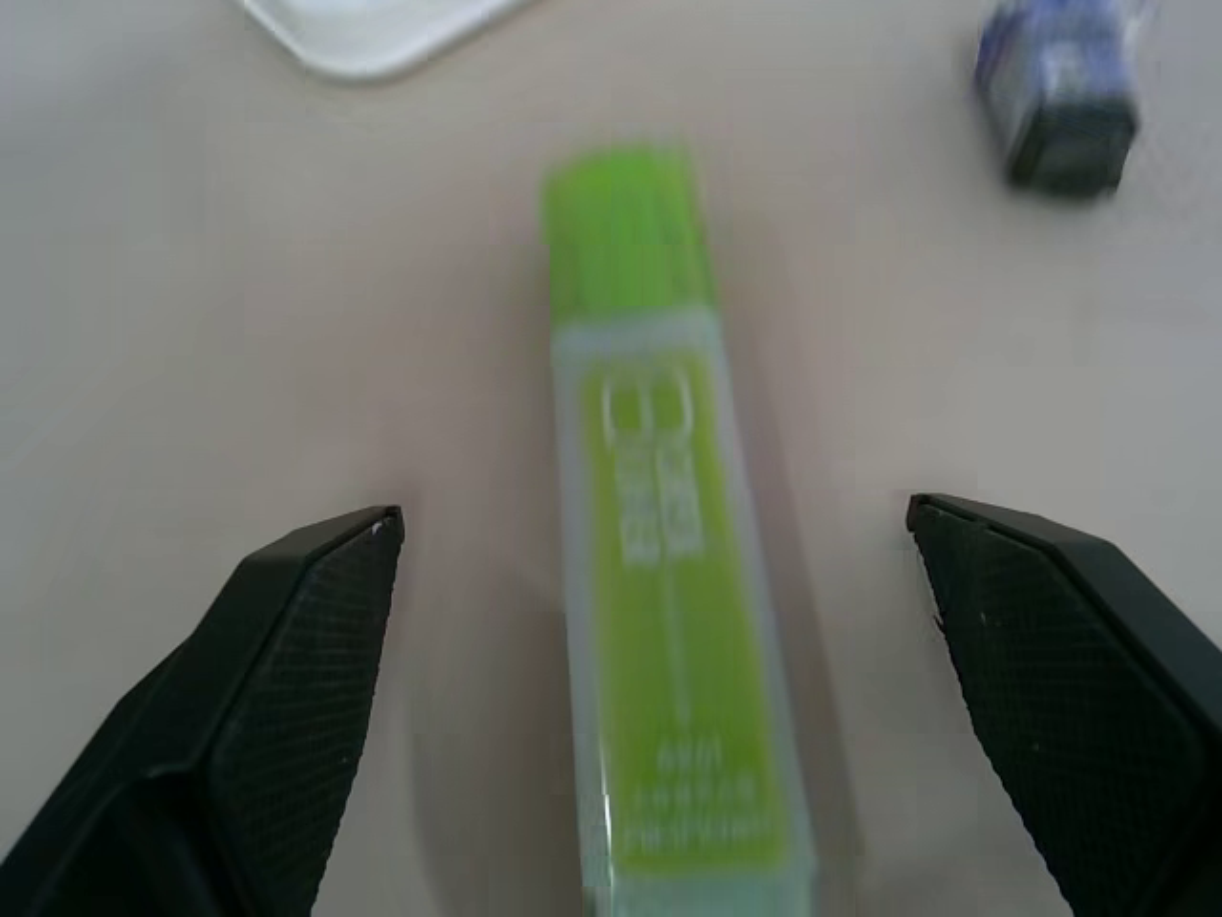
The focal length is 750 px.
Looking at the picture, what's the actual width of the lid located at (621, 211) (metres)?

~0.023 m.

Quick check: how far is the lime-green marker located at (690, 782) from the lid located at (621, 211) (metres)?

~0.078 m.

